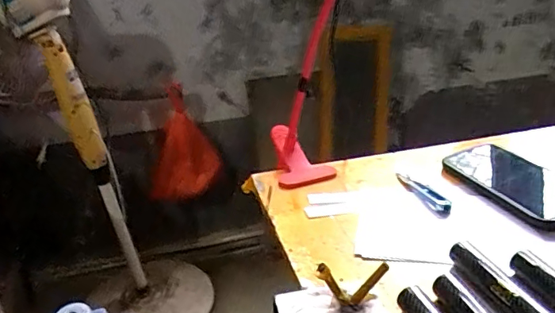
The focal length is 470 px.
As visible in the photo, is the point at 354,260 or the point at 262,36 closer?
the point at 354,260

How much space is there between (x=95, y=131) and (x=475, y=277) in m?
1.016

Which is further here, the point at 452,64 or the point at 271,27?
the point at 452,64

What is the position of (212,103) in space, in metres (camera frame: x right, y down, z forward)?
(-0.215, -0.175, 1.560)

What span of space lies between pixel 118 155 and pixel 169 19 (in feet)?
1.537

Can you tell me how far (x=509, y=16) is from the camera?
1.680 meters

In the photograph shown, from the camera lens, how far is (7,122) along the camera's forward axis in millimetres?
1487

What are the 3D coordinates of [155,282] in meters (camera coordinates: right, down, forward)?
(-0.370, 0.382, 1.427)

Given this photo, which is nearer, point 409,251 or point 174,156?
point 409,251

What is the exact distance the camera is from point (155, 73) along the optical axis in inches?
57.36

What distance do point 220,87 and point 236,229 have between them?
0.494m

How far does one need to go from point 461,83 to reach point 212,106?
0.963 m

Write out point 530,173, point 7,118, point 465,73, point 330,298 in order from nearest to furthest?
1. point 330,298
2. point 530,173
3. point 7,118
4. point 465,73

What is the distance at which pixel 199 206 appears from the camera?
5.488 feet

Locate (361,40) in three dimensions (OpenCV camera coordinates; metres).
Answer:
(0.291, -0.405, 1.633)

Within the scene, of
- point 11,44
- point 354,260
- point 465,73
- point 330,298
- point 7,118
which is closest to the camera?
point 330,298

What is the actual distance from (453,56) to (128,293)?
139.5 cm

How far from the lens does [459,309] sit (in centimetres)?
34.4

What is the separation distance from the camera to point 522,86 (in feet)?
6.059

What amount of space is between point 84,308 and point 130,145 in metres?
0.822

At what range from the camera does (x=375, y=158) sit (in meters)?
0.610

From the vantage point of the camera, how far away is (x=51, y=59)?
1.078 meters

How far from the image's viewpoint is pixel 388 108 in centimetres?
185.6
